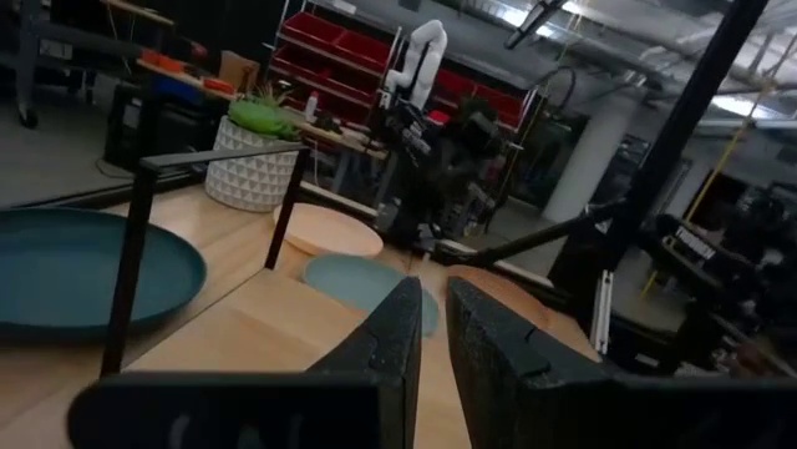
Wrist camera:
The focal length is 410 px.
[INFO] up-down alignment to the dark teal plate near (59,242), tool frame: down by 8.7cm
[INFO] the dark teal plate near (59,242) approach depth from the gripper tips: 25.5cm
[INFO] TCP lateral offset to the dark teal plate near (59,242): left by 33.7cm
